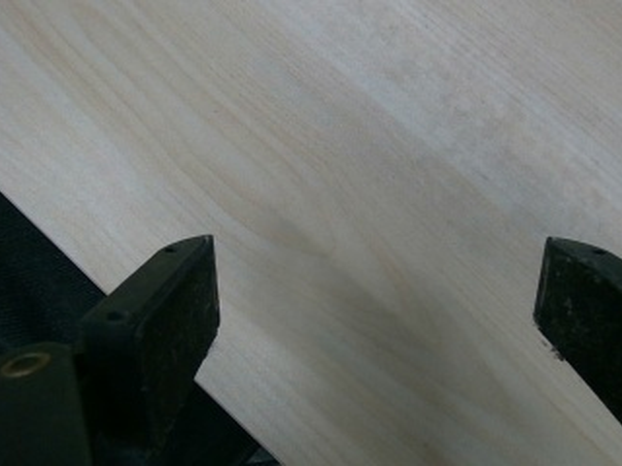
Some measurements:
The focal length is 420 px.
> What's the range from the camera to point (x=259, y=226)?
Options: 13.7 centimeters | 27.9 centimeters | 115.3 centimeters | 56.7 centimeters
13.7 centimeters
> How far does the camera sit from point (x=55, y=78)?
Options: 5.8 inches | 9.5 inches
5.8 inches
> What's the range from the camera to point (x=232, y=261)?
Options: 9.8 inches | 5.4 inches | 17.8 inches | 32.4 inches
5.4 inches
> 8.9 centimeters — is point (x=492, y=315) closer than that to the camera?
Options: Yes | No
No
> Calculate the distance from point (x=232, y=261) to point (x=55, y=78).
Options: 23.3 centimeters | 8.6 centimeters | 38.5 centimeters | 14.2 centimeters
8.6 centimeters
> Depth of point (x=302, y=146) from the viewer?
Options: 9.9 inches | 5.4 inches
5.4 inches
